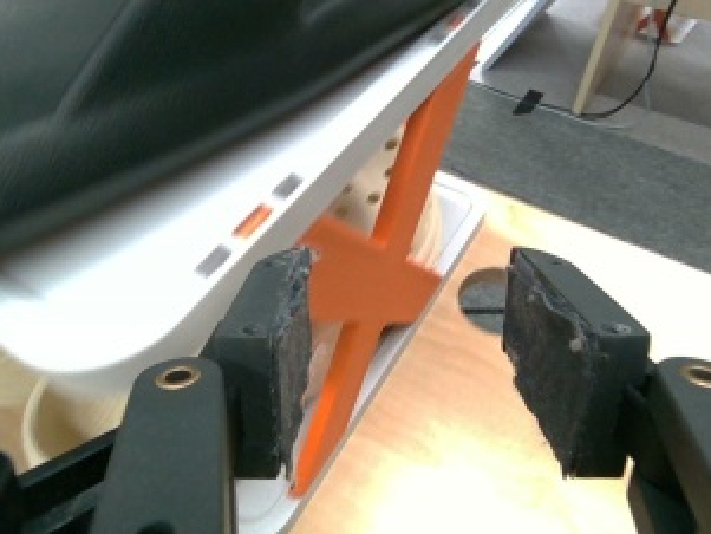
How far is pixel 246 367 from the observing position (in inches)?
2.86

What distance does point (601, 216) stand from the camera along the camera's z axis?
1.221m

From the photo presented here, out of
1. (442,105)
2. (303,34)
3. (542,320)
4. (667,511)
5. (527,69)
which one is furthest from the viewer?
(527,69)

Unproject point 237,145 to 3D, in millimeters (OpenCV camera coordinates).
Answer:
(-32, -33, 140)

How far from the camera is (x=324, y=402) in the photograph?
214 mm

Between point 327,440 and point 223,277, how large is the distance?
0.479 ft

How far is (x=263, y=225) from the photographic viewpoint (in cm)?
11.8

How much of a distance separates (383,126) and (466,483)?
0.586 feet

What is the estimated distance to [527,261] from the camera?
95mm

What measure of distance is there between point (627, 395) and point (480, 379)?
0.212m

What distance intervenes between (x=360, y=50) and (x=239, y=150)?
49mm

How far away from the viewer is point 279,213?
120 millimetres

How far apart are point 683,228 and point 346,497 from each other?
124.2 centimetres

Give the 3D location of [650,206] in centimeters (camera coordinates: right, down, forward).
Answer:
(72.4, -14.8, 123.3)

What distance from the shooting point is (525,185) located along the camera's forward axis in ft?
4.262

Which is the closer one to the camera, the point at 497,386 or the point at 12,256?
the point at 12,256

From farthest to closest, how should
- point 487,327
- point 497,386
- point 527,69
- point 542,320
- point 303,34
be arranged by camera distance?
point 527,69
point 487,327
point 497,386
point 303,34
point 542,320

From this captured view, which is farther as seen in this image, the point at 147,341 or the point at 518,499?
the point at 518,499

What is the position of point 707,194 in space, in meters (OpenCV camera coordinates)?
(0.880, -0.180, 1.253)

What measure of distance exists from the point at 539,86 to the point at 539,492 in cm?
156.9

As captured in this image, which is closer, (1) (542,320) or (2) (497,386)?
(1) (542,320)

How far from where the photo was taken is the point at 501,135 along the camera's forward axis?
4.702 feet

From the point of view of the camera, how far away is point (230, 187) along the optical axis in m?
0.129
